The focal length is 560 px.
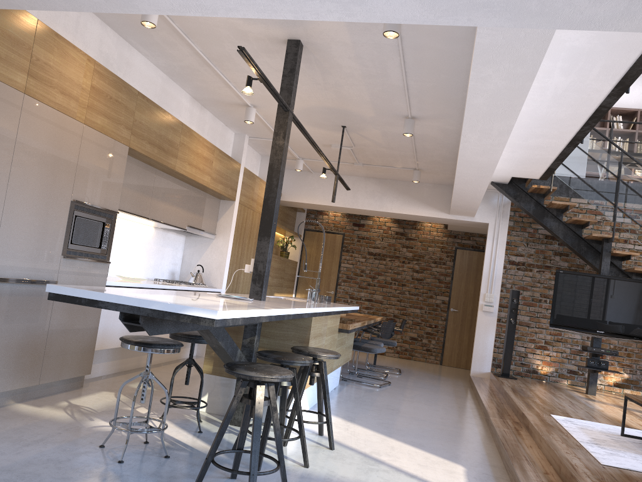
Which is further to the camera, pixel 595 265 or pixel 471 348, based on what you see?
pixel 471 348

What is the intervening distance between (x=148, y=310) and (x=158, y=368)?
3675mm

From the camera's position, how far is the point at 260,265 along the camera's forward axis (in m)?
4.04

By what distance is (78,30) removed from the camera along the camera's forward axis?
4.06 metres

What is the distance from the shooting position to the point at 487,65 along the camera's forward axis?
3.12 metres

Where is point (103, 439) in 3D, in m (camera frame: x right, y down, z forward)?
(-1.28, 1.12, 3.27)

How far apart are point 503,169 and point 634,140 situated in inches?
98.5

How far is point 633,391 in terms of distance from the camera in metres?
7.65

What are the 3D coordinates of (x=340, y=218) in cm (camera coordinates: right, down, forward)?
(36, -60, 1052)

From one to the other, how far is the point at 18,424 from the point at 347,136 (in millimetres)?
4486

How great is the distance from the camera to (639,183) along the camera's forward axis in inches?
275

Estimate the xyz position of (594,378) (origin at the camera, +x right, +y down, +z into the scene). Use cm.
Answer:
(346, 163, 704)

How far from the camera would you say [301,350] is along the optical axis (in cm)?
376

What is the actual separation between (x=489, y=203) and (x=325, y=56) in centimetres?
469

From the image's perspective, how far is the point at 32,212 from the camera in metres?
3.63

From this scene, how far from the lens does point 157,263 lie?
6.52 meters

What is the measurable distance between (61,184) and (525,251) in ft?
21.0

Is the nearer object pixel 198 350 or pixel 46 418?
pixel 46 418

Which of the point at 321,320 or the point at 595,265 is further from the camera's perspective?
the point at 595,265

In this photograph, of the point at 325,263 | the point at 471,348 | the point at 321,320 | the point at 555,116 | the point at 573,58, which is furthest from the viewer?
the point at 325,263

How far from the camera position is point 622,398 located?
23.3 feet

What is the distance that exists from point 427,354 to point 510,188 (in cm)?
357

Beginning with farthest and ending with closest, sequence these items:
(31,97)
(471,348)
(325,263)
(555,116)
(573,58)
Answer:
(325,263), (471,348), (555,116), (573,58), (31,97)
